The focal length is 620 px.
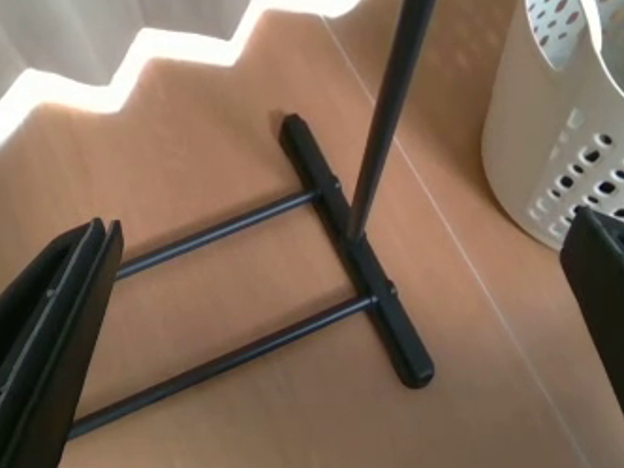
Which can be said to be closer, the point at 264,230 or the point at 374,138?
the point at 374,138

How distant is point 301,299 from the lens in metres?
0.800

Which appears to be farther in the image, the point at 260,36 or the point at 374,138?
the point at 260,36

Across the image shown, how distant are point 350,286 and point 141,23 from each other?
1.582 feet

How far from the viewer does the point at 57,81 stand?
88.7cm

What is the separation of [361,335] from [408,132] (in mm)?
310

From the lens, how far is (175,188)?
855 millimetres

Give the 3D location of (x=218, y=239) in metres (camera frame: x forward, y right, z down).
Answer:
(0.825, -0.126, 0.008)

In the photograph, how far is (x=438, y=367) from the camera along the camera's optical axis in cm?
77.1

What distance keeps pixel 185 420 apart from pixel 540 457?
0.430 metres

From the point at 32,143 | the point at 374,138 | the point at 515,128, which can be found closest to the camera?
the point at 374,138

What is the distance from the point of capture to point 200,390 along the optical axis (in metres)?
0.751

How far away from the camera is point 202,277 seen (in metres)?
0.807

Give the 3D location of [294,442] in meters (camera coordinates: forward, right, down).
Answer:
(0.730, -0.022, 0.251)

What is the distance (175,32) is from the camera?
926 mm

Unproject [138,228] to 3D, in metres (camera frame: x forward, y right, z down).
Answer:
(0.829, -0.236, -0.008)

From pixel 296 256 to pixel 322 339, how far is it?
0.384ft

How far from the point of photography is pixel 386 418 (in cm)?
74.5

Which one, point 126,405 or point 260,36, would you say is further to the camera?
point 260,36

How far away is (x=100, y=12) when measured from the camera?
797 millimetres

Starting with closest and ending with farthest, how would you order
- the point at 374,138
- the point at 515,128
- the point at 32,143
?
1. the point at 374,138
2. the point at 515,128
3. the point at 32,143

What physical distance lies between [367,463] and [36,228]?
531mm

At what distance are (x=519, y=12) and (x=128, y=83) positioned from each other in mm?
559
